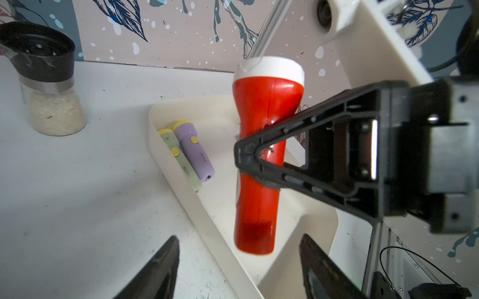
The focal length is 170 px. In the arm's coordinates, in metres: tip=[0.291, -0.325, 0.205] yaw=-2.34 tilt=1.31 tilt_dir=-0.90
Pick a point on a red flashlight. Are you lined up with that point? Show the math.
Red flashlight: at (268, 84)
Going straight down, the gripper lands at: (169, 292)
Gap right in the image ≈ -0.010 m (as if seen from straight overhead; perspective puts the point's pixel right of the landing spot)
Gap up in the image ≈ 0.062 m
Image right, in the arm's axes = (cos(yaw), sin(yaw)) = (cos(-2.34), sin(-2.34)) = (-0.696, -0.718)
Image up, in the arm's axes = (-sin(yaw), cos(yaw)) = (0.718, -0.696)
Move = gap right × image right + gap up × image up = -0.010 × (-0.696, -0.718) + 0.062 × (0.718, -0.696) = (0.051, -0.036) m
Goal = tip + move = (0.291, -0.325) + (0.051, -0.036) = (0.342, -0.361) m
Length of the move = √(0.051² + (-0.036)²) = 0.062 m
Lined up (within 0.02 m)? 0.062 ≥ 0.02, so no
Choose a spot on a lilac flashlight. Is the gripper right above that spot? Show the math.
Lilac flashlight: at (183, 129)
Going straight down, the gripper lands at: (169, 292)
Gap right in the image ≈ -0.049 m (as if seen from straight overhead; perspective puts the point's pixel right of the landing spot)
Gap up in the image ≈ 0.224 m
Image right, in the arm's axes = (cos(yaw), sin(yaw)) = (cos(-2.34), sin(-2.34)) = (-0.696, -0.718)
Image up, in the arm's axes = (-sin(yaw), cos(yaw)) = (0.718, -0.696)
Move = gap right × image right + gap up × image up = -0.049 × (-0.696, -0.718) + 0.224 × (0.718, -0.696) = (0.195, -0.121) m
Goal = tip + move = (0.291, -0.325) + (0.195, -0.121) = (0.486, -0.446) m
Length of the move = √(0.195² + (-0.121)²) = 0.229 m
Lined up (within 0.02 m)? 0.229 ≥ 0.02, so no
